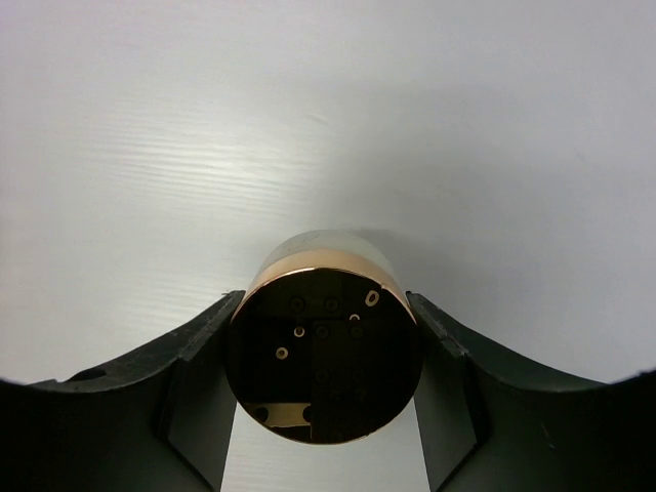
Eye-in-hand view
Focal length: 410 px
Q: What's the as-the-crow-flies distance from the point at (157, 306) to the point at (470, 452) in meters? A rough figure will do. Digits only.
A: 0.18
Q: Depth ordering question: the point at (100, 368) in front of the point at (303, 210) relative to the camera?
A: Yes.
Q: depth from camera for the point at (619, 374)
Measure in meters. A rough figure will do. Digits only.
A: 0.21
